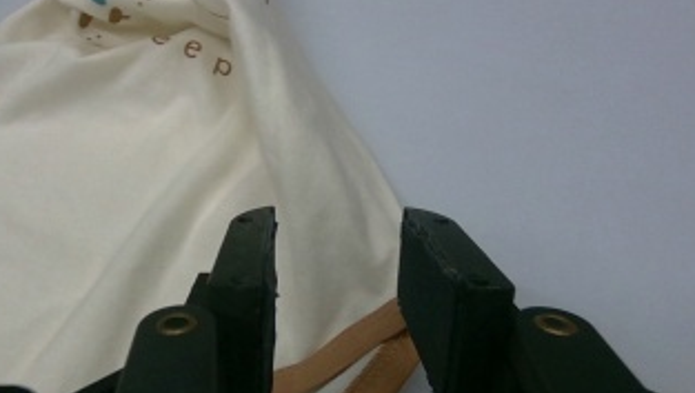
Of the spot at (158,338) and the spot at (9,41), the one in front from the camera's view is the spot at (158,338).
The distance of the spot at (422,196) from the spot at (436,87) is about 5.4 centimeters.
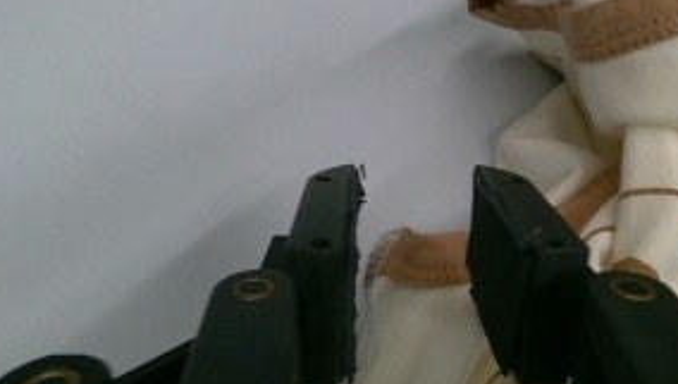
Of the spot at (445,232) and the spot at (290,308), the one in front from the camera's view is the spot at (290,308).
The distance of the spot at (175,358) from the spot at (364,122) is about 9.5 centimeters.
